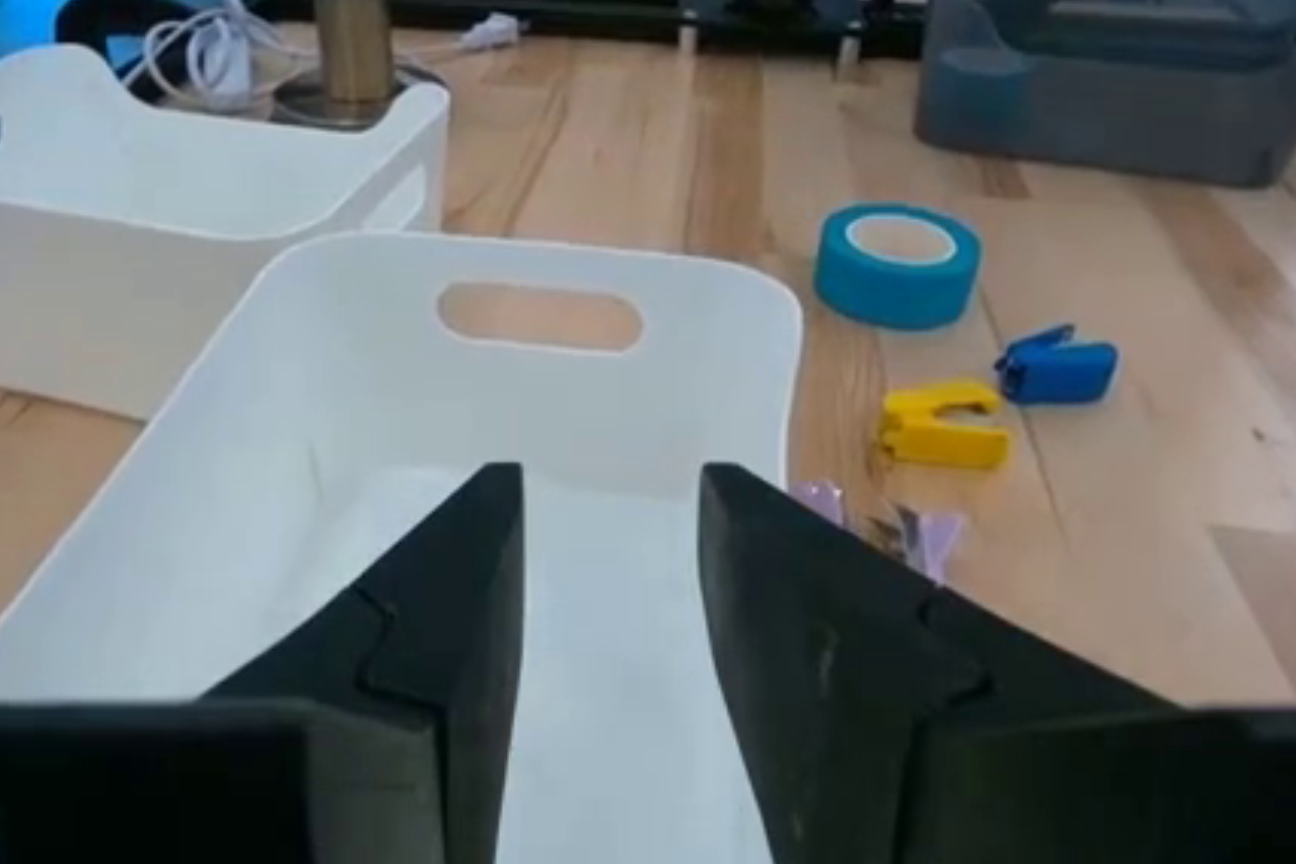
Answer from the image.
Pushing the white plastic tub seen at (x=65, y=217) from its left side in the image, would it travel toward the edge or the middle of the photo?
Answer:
the middle
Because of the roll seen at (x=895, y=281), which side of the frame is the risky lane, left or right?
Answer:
right
